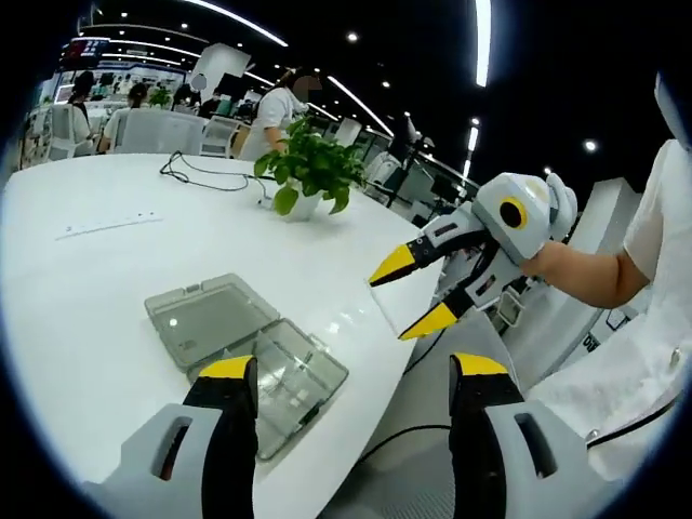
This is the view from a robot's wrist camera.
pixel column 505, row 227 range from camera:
0.160 meters
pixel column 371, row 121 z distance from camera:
4.995 meters
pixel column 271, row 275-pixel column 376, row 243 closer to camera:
pixel column 271, row 275
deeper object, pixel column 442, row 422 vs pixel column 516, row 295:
pixel column 516, row 295
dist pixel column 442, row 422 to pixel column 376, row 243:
0.732 meters
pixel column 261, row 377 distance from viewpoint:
0.238 meters
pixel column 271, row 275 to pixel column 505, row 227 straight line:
0.395 meters
